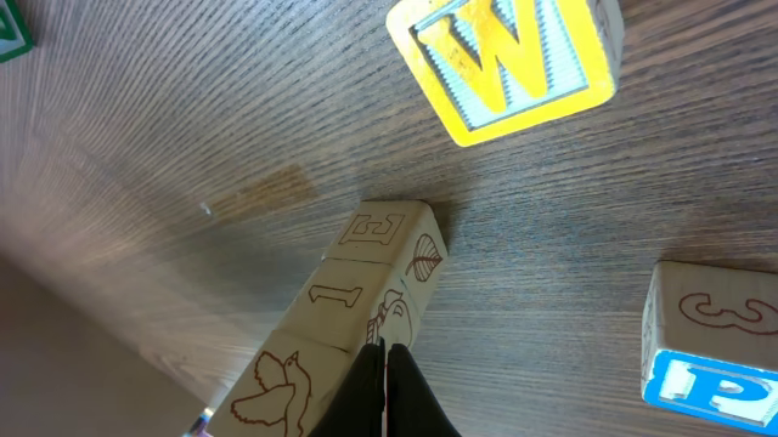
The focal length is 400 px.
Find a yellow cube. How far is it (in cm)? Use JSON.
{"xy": [514, 60], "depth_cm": 6.5}
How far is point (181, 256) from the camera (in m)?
0.283
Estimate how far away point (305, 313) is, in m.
0.116
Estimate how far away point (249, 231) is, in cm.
21.2
